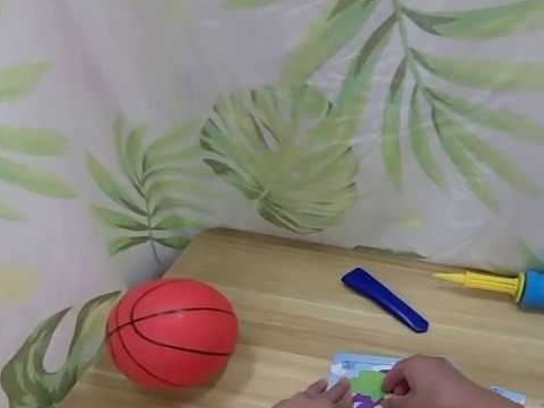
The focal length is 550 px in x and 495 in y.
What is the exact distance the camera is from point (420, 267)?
741mm

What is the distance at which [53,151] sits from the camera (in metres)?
0.610

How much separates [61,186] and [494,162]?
1.508ft

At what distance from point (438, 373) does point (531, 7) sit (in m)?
0.386

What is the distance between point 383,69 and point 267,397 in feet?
1.331

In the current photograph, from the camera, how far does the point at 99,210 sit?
0.701 metres

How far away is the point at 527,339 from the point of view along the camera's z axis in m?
0.614

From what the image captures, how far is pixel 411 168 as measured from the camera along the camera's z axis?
652mm

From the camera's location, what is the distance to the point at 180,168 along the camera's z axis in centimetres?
78.3

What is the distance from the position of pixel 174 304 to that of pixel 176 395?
0.126 metres

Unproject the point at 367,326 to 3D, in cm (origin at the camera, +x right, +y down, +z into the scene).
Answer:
(11.4, 16.7, 65.8)

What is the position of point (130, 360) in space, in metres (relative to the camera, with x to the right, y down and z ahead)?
(-0.133, 0.167, 0.551)

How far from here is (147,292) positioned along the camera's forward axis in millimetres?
567

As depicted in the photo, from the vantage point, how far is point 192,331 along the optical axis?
0.564 meters

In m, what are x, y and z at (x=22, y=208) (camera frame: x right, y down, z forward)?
(-0.222, 0.009, 0.581)

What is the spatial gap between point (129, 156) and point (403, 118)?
13.40 inches

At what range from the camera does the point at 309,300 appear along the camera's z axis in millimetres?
706

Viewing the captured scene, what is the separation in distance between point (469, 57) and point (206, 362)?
0.431m
